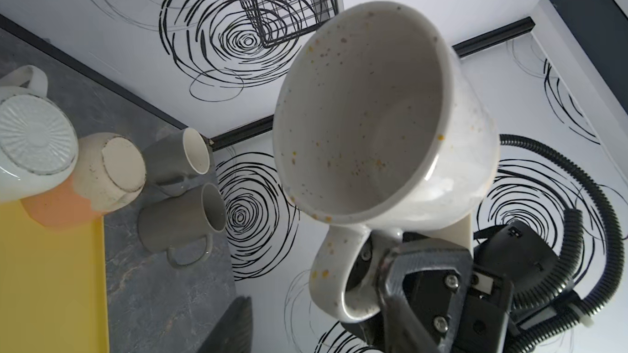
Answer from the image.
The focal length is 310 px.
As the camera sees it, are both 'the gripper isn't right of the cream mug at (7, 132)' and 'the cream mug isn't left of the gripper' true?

no

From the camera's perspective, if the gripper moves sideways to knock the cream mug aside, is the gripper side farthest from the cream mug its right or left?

right

